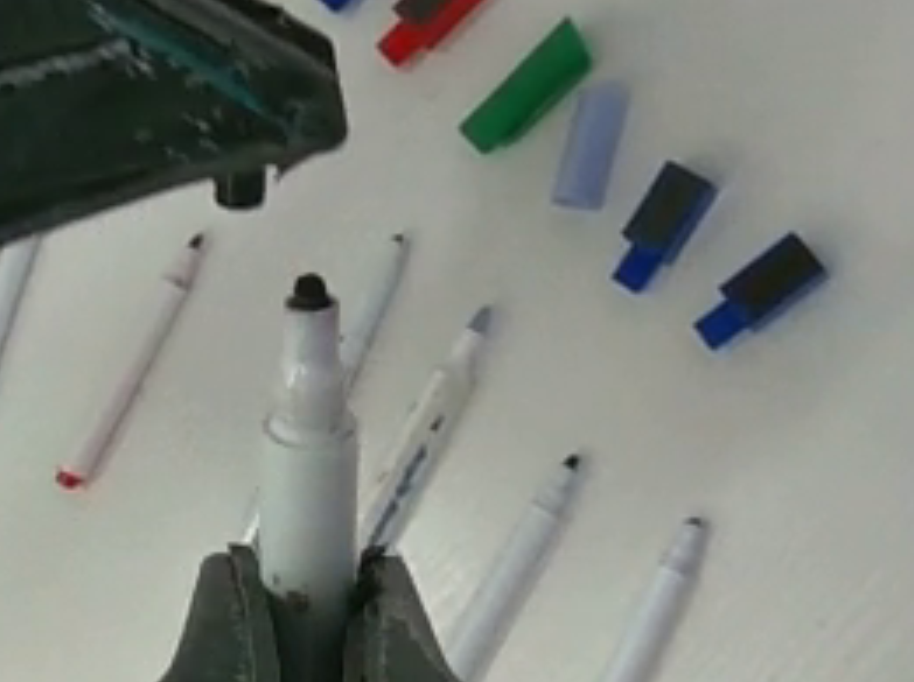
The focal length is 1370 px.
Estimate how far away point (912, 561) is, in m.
0.319
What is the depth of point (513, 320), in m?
0.370
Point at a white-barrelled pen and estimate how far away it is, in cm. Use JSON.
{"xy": [313, 424], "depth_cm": 11.9}
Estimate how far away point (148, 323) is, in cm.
41.6
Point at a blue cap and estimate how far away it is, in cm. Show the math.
Location: (600, 117)
Edges: (575, 206), (609, 81)
Apparent span = √((609 − 575)² + (206 − 81)²) = 130 px
Actual span ≈ 3.5 cm
Depth = focal length × actual span ÷ apparent span = 1370 × 3.5 ÷ 130 = 36.9 cm
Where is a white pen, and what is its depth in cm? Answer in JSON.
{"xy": [180, 274], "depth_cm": 41.3}
